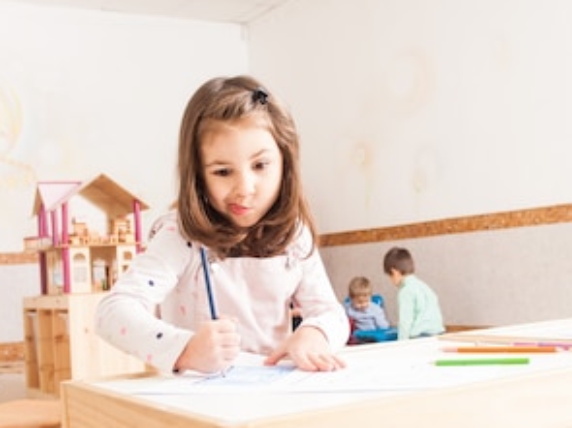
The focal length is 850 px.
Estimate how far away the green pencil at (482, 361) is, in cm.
102.7
